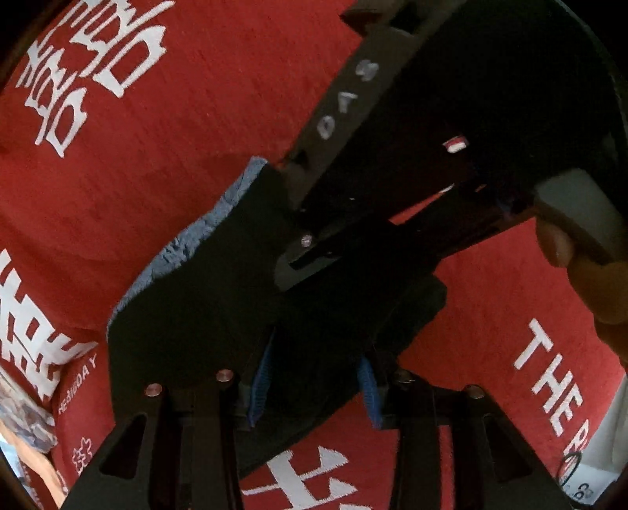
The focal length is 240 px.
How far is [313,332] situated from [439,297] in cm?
8.4

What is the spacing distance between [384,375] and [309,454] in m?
0.115

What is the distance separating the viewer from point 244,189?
0.629 ft

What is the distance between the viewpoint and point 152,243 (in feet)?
0.874

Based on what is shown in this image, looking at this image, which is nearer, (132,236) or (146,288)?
(146,288)

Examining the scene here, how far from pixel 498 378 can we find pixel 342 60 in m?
0.352

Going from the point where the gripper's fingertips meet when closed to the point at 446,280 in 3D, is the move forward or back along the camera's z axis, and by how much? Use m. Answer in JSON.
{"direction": "forward", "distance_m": 0.039}

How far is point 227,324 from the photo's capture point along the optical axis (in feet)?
0.472

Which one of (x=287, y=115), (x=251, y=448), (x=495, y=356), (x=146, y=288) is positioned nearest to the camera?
(x=251, y=448)

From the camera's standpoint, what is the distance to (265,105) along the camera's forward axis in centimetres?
21.4

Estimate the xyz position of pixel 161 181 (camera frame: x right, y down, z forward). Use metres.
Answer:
(-0.171, -0.095, 0.216)

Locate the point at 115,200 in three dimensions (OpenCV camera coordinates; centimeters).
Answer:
(-22.7, -7.5, 19.6)

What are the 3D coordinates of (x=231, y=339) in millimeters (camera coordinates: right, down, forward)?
(-52, 45, 138)

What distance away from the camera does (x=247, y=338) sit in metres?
0.135

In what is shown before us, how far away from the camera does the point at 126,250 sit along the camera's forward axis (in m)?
0.245

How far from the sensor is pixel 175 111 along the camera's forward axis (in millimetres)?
176

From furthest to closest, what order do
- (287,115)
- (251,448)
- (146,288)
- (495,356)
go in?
(287,115) → (146,288) → (495,356) → (251,448)

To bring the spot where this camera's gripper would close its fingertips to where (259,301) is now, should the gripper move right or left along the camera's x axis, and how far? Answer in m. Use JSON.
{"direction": "left", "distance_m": 0.035}

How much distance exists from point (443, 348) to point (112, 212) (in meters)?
0.353

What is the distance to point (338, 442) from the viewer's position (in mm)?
138

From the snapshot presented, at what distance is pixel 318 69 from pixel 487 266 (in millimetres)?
267

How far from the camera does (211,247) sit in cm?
17.8

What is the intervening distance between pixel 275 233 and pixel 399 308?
9.8cm

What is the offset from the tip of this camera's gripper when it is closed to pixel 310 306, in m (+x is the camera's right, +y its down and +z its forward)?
(-0.003, -0.013, 0.006)

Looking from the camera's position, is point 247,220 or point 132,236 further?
point 132,236

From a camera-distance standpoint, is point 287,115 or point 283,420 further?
point 287,115

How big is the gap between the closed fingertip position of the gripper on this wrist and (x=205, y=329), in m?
0.075
